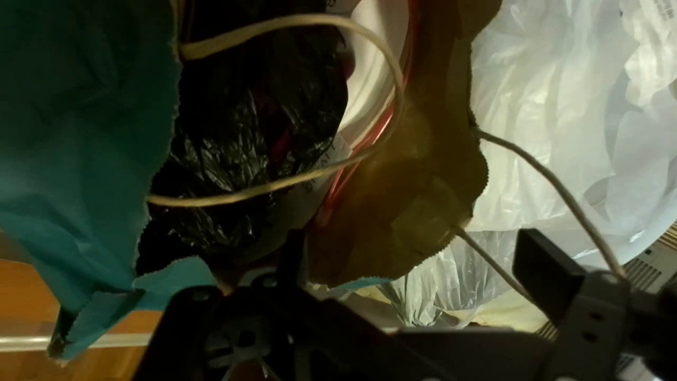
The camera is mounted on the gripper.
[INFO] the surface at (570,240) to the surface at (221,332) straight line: 36.5 cm
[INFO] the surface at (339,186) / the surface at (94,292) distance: 19.1 cm
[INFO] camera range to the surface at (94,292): 22.6 cm
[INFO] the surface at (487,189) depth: 26.1 cm
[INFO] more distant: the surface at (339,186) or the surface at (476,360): the surface at (339,186)
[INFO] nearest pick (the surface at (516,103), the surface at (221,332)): the surface at (221,332)
